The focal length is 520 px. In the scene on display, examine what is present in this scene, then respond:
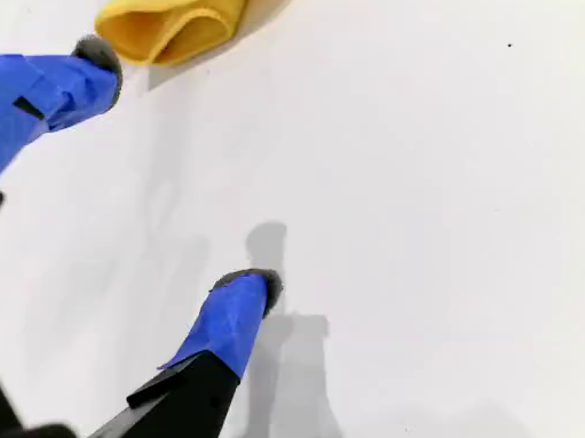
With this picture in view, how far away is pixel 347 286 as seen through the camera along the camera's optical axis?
6.08 inches

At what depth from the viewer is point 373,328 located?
0.469 feet

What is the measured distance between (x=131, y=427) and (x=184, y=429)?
11 millimetres

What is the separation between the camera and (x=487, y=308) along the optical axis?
0.125 m

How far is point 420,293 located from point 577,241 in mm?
40

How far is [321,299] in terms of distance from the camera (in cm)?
15.9

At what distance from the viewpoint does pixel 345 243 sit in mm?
161

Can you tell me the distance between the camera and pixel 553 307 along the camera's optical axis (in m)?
0.116

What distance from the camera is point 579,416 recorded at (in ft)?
0.345

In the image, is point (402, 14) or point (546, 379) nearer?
point (546, 379)

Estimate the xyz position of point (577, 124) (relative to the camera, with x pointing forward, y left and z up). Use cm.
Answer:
(12.8, -7.1, 2.4)

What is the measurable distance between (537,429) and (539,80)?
8.8 centimetres

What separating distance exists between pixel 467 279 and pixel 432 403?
0.032 m

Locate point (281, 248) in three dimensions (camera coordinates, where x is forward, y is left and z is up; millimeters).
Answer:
(179, 4, -10)

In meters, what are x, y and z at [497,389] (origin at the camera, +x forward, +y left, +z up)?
(0.117, -0.047, -0.039)

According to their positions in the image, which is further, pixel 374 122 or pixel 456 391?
pixel 374 122

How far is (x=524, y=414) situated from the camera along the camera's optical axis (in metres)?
0.112

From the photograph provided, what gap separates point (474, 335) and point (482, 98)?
6.8cm

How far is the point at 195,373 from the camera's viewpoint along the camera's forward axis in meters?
0.098

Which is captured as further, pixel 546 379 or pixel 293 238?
pixel 293 238

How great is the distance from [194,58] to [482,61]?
6.61 inches
